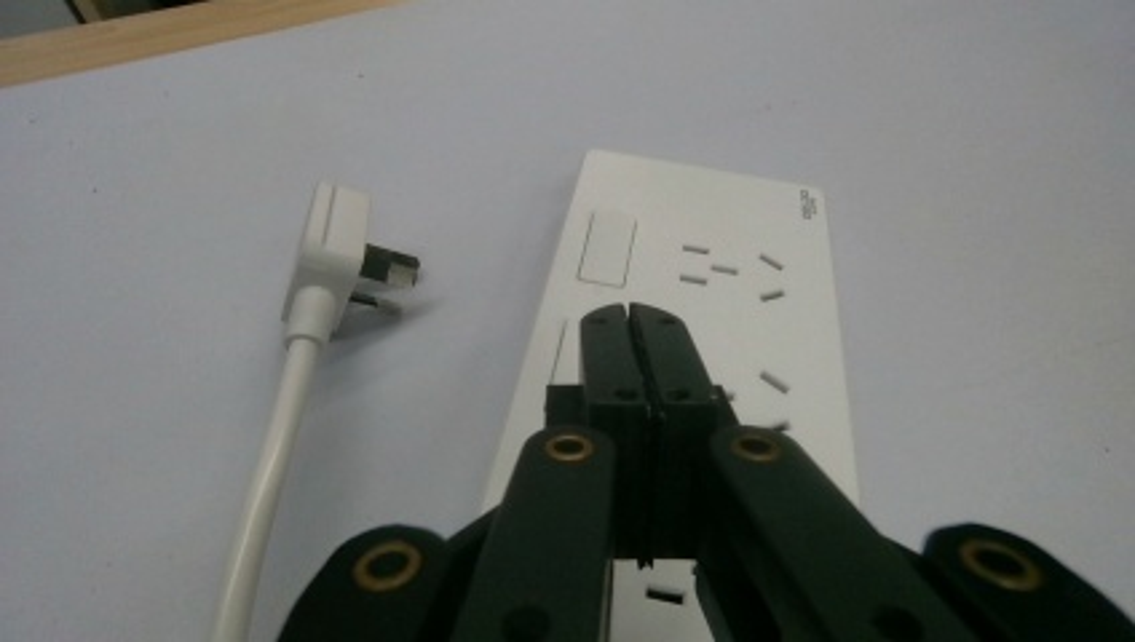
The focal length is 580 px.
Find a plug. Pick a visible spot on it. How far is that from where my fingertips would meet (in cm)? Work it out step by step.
Where the fingertips would meet: pixel (617, 359), depth ≈ 11.4 cm
Plug: pixel (341, 260), depth ≈ 15.8 cm
Forward = object depth - fingertip depth = 15.8 - 11.4 = 4.4 cm
Right of the fingertips ≈ -7.1 cm
Down from the fingertips ≈ -2.4 cm
Straight-line distance = √(forward² + right² + down²) = √(4.4² + (-7.1)² + (-2.4)²) = 8.7 cm
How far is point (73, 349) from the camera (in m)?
0.173
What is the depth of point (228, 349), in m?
0.176
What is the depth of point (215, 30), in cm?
30.9
